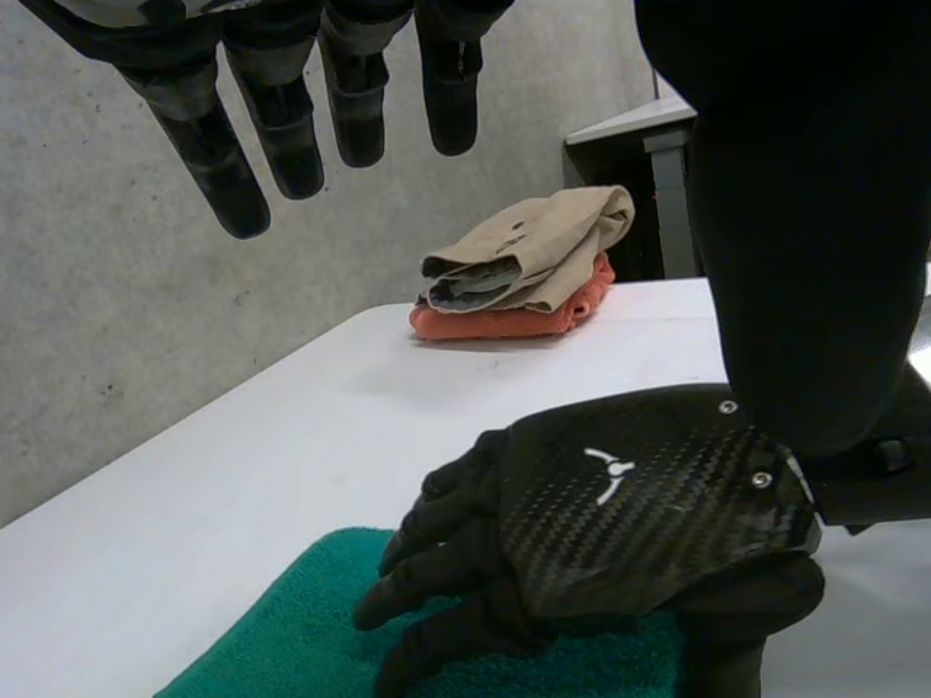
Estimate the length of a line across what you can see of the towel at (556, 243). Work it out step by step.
Actual size ≈ 26.2 cm
Edge pixels: (444, 311), (630, 199)
Size in the image = √((630 - 444)² + (311 - 199)²) = 217 px
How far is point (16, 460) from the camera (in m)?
0.579
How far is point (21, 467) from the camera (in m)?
0.583
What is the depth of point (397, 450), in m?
0.494
